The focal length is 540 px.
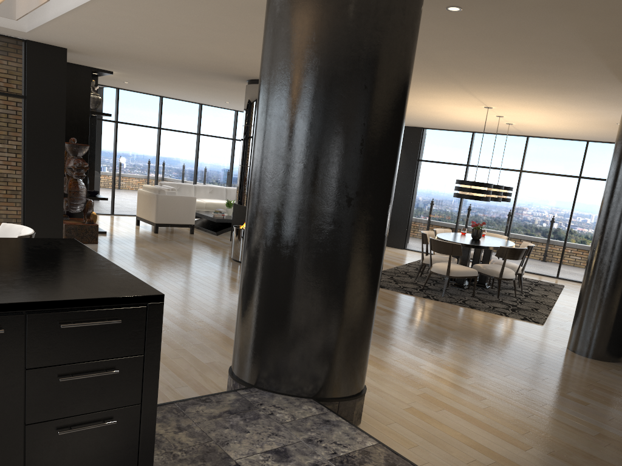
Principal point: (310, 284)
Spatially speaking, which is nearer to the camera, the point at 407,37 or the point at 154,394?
the point at 154,394

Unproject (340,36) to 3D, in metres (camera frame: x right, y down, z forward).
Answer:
(0.16, -1.32, 2.84)

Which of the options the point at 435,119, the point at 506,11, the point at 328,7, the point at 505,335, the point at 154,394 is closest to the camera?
the point at 154,394

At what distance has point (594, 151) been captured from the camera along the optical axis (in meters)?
10.3

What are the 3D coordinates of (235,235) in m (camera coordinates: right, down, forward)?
(-1.17, -0.77, 8.39)

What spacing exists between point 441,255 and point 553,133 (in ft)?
10.5

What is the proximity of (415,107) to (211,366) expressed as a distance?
20.5ft

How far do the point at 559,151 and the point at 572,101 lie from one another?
4.55 meters

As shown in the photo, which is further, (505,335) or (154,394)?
(505,335)

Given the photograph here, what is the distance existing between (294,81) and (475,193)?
5.36 m

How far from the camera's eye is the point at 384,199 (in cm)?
313

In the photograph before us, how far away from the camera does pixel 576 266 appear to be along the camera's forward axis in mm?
10698

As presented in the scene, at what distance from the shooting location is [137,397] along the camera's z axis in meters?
2.04

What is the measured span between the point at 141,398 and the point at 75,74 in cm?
818

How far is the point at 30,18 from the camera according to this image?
6179 millimetres

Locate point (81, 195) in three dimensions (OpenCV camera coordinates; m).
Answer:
(-3.54, -1.37, 8.26)

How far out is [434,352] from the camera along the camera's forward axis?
5.18 meters

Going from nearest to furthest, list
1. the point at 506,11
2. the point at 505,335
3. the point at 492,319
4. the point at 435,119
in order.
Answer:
the point at 506,11 < the point at 505,335 < the point at 492,319 < the point at 435,119

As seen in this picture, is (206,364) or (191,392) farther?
(206,364)

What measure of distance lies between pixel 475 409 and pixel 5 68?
6967 millimetres

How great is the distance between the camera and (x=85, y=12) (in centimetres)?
498

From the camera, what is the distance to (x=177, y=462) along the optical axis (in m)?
2.44

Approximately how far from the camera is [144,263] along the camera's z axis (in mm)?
7543
